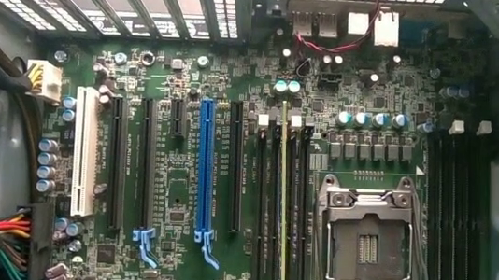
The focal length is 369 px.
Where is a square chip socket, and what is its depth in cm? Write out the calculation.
Position in the image: (368, 248)
Edges: (316, 246), (421, 249)
Apparent span = sqrt((421 - 316)^2 + (249 - 246)^2) = 105 px
True span ≈ 7.7 cm
Distance = focal length * true span / apparent span = 369 * 7.7 / 105 = 27.1 cm
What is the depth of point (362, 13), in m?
0.25
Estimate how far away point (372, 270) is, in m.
0.26
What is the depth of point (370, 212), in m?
0.26
